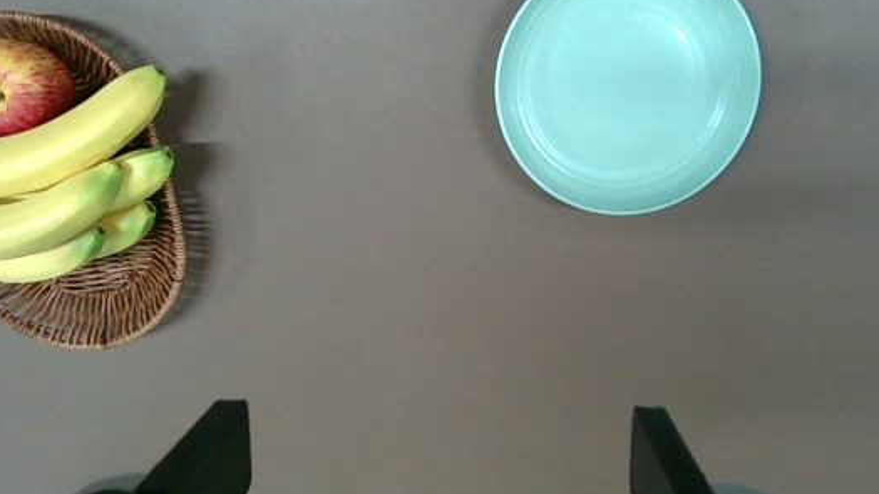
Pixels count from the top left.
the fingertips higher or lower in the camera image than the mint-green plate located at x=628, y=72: Lower.
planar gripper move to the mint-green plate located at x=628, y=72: Right 12 centimetres / up 13 centimetres.
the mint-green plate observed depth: 50 centimetres.
